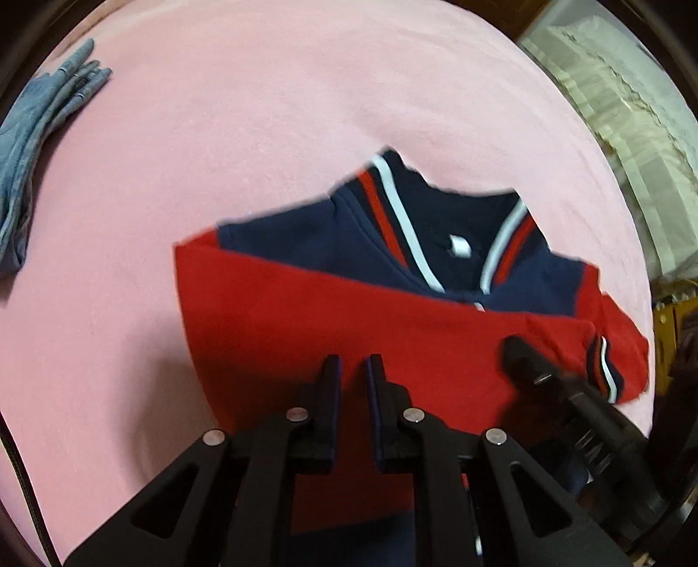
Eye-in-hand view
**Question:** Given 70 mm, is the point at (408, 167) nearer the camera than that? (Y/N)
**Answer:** N

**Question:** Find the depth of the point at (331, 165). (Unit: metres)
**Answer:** 0.116 m

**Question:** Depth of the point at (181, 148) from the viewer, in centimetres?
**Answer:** 9.9 cm

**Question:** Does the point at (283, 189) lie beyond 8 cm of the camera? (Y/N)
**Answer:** Y

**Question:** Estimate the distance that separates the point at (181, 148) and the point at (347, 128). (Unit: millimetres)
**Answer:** 88 mm

